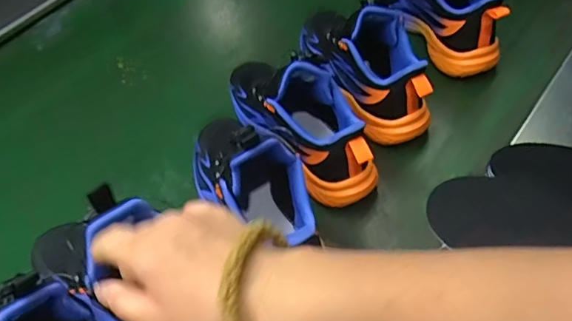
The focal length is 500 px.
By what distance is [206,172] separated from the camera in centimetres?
57.0

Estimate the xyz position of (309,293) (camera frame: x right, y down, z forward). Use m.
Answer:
(0.011, 0.061, 0.226)

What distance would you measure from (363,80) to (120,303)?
0.41m

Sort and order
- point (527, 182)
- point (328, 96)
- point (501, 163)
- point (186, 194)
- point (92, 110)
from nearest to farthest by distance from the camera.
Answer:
point (527, 182)
point (501, 163)
point (328, 96)
point (186, 194)
point (92, 110)

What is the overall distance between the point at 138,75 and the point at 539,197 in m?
0.62

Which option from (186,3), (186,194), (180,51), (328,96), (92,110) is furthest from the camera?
(186,3)

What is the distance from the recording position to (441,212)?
1.273ft

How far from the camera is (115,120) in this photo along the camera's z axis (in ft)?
2.41

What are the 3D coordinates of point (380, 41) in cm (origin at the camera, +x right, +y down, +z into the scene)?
(12.1, -15.2, 63.4)

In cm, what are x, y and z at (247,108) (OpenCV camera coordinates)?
(-4.9, -6.6, 63.2)

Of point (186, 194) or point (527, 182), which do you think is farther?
point (186, 194)

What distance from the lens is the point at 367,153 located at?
489 mm

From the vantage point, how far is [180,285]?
9.57 inches

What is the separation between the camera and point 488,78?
693 mm

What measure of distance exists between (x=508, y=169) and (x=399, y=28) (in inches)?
9.74

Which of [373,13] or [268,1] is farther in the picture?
[268,1]

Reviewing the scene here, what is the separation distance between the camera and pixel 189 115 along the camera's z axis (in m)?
0.71

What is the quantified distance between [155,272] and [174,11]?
29.02 inches

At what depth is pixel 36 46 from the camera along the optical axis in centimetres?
87.8

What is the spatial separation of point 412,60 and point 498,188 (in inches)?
9.71

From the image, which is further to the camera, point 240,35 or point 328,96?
point 240,35

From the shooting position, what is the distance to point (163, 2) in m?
0.93
